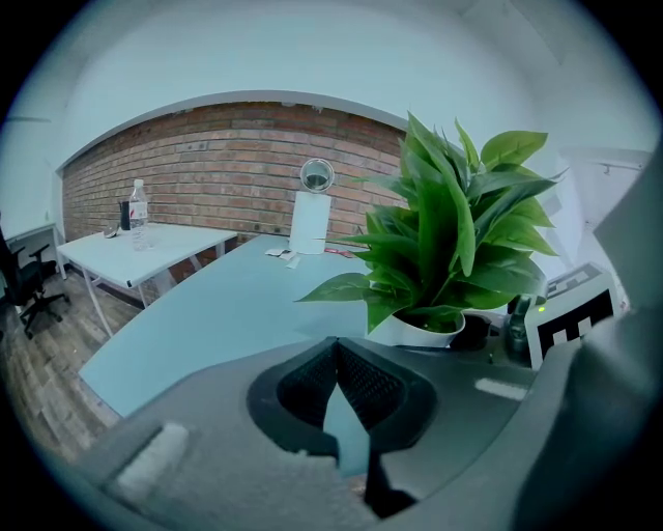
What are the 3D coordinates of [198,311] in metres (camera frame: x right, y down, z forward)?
(-0.208, 0.076, 0.193)

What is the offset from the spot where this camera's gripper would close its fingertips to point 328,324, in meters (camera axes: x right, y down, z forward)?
(-0.013, 0.043, 0.126)

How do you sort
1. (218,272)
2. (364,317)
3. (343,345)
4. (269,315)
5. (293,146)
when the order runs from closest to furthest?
(343,345) → (269,315) → (364,317) → (218,272) → (293,146)

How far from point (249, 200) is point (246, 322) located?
670 millimetres

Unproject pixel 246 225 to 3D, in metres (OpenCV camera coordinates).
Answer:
(-0.430, -0.185, 0.711)

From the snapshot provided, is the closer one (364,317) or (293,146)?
(364,317)

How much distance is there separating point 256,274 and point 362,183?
2.114 feet

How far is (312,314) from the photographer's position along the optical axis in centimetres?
25.0

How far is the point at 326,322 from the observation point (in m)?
0.239

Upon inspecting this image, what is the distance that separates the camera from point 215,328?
177 millimetres

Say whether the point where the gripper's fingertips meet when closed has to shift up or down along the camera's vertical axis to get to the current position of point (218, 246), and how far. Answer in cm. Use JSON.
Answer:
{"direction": "up", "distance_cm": 12.5}

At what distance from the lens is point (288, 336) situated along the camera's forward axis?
19.6cm

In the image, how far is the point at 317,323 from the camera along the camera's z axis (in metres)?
0.234

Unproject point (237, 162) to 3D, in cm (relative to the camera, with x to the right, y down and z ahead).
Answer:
(-45.3, -48.2, 60.6)

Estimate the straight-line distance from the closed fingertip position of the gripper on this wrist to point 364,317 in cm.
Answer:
16.6

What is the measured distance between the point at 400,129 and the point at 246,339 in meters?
0.972

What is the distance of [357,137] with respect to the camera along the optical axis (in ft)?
2.074

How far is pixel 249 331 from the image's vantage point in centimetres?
18.9

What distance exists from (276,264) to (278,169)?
51.0cm

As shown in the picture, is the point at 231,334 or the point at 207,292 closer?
the point at 231,334

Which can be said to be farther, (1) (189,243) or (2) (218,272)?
(1) (189,243)

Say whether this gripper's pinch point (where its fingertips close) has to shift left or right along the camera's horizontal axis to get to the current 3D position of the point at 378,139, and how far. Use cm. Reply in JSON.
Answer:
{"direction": "right", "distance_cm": 22.2}

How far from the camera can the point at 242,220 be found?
701 millimetres

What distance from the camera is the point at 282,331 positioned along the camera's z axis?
0.203 metres

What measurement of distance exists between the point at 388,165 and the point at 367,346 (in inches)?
33.72

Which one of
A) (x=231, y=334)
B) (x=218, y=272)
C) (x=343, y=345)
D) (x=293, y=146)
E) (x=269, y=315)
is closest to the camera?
(x=343, y=345)

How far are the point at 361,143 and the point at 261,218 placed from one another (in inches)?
23.94
